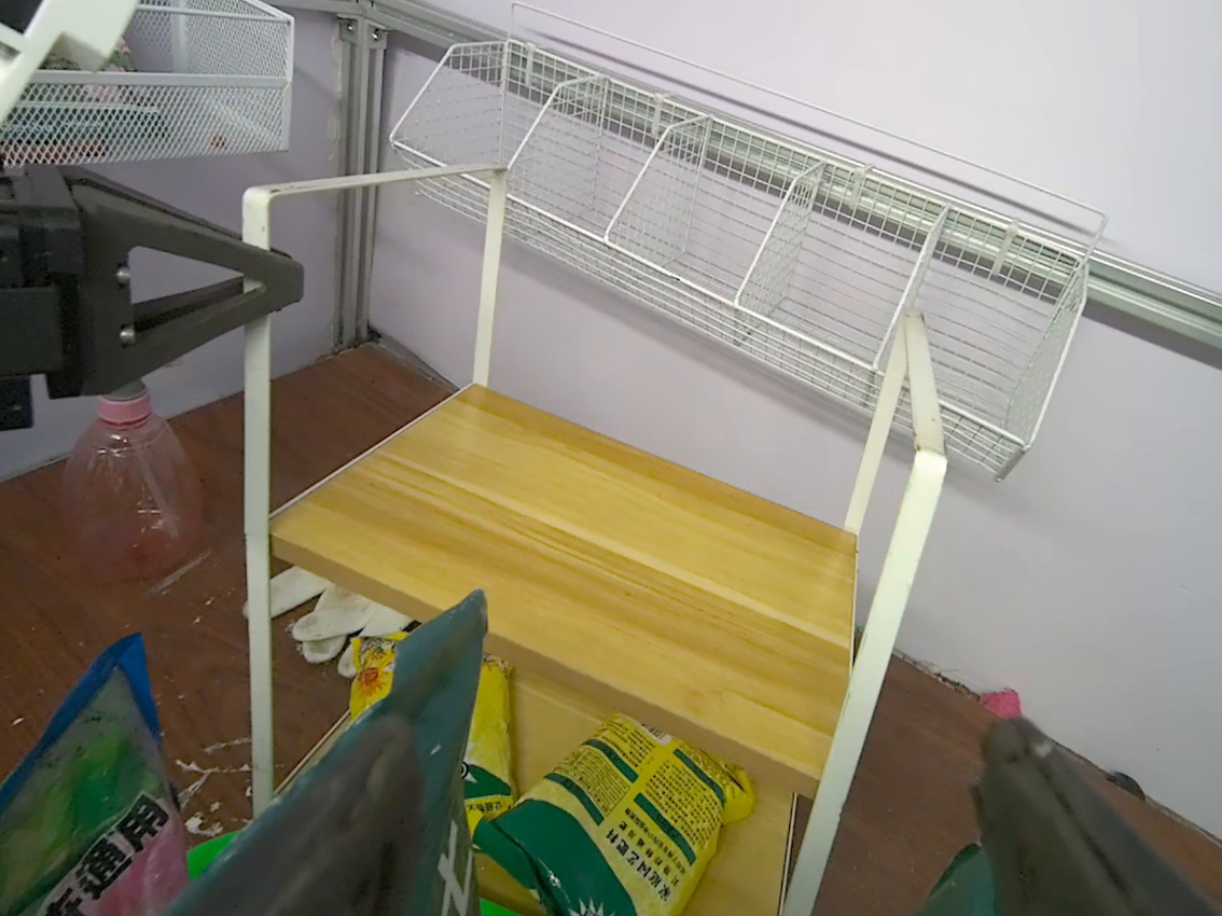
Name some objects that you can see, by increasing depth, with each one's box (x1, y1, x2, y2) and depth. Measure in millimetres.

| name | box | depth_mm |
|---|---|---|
| clear plastic bottle | [63, 384, 204, 583] | 531 |
| white glove | [291, 583, 411, 677] | 560 |

